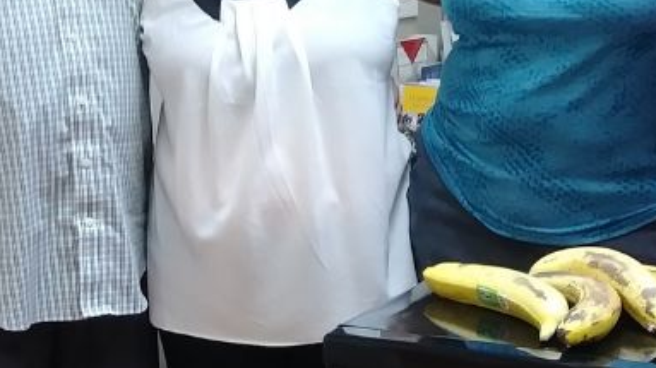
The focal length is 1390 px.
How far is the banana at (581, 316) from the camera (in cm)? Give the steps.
Endpoints: (538, 276), (617, 323)
Real size ≈ 7.6 cm
Size in pixels = √((617 − 538)² + (323 − 276)²) = 92 px
Depth = focal length × real size ÷ size in pixels = 1390 × 7.6 ÷ 92 = 114.8 cm
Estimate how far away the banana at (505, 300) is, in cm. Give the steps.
Endpoints: (424, 269), (560, 327)
Real size ≈ 12.8 cm
Size in pixels = √((560 − 424)² + (327 − 269)²) = 148 px
Depth = focal length × real size ÷ size in pixels = 1390 × 12.8 ÷ 148 = 120.2 cm
